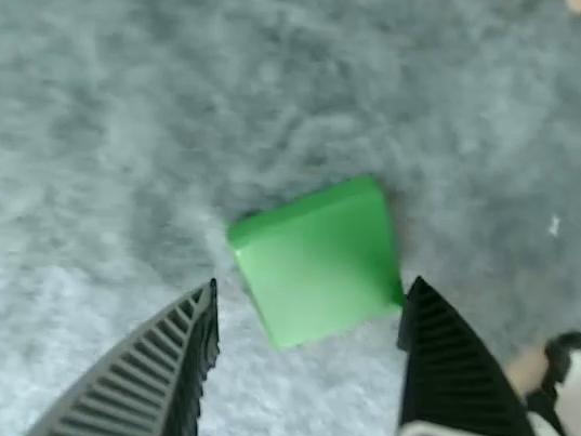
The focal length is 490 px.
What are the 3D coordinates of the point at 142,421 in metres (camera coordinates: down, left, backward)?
(0.034, 0.025, -0.080)

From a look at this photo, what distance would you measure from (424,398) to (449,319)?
2.7cm

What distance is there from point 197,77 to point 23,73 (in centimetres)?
3.2

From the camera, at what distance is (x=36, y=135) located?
0.314 feet

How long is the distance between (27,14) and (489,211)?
110 mm

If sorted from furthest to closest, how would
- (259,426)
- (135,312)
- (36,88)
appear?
(259,426) > (135,312) > (36,88)

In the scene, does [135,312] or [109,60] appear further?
[135,312]

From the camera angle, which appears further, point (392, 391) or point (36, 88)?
point (392, 391)

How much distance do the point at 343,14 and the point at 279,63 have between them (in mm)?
15

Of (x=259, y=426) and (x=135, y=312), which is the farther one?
(x=259, y=426)

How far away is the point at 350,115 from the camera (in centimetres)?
10.7

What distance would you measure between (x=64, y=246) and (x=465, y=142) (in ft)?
0.310

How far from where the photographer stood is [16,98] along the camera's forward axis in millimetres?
92

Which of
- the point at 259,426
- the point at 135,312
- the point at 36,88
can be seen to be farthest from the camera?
the point at 259,426

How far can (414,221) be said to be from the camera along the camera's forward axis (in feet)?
0.406

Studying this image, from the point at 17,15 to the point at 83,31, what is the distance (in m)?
0.011

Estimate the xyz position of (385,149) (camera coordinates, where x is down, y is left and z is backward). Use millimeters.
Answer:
(-15, -21, -112)

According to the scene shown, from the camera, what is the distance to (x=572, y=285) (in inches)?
5.70

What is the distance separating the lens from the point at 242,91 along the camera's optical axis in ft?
0.326

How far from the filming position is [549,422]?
171 millimetres

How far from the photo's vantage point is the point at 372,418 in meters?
0.155

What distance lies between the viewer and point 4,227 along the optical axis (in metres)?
0.103

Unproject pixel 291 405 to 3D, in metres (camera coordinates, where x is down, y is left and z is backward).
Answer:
(0.057, 0.000, -0.146)
